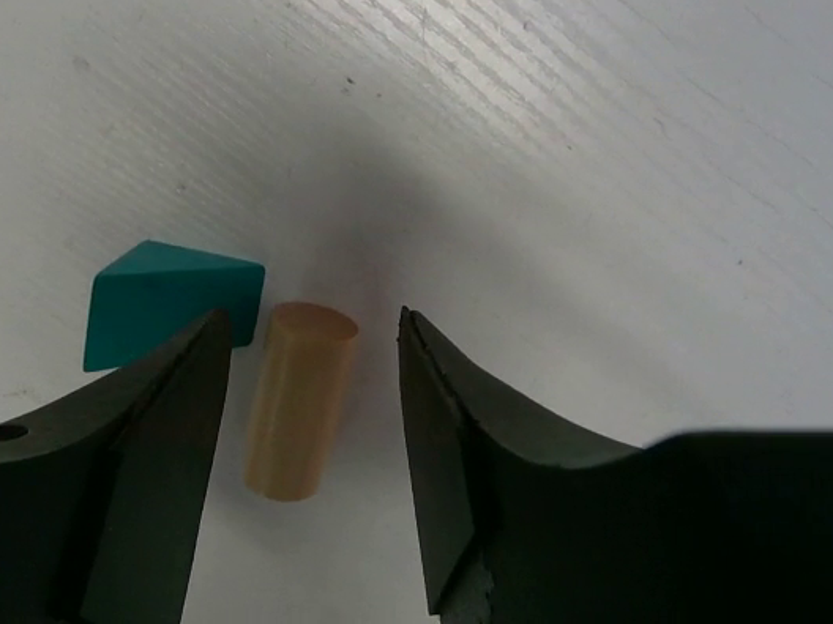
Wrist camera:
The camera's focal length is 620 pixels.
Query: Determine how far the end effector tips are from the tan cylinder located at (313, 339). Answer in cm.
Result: 0.8 centimeters
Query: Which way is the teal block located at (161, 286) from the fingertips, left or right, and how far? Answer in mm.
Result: 38 millimeters to the left
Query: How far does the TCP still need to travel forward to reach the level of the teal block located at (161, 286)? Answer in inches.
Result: 0.4 inches
